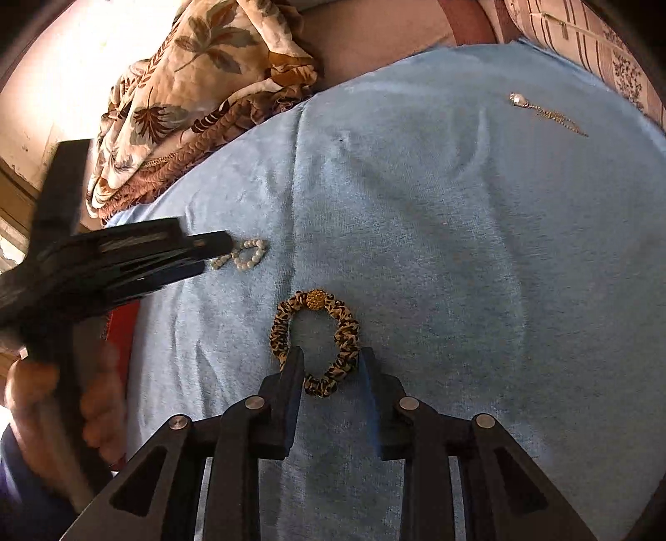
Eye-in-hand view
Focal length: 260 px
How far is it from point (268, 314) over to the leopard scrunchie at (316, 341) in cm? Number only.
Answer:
4.3
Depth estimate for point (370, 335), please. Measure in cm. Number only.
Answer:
12.9
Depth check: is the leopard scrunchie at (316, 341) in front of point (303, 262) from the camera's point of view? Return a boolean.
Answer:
True
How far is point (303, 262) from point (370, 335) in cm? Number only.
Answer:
7.1
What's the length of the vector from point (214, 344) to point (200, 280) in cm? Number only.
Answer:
7.5
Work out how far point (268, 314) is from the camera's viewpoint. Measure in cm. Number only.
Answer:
16.6
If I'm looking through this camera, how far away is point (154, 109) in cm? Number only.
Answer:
28.5
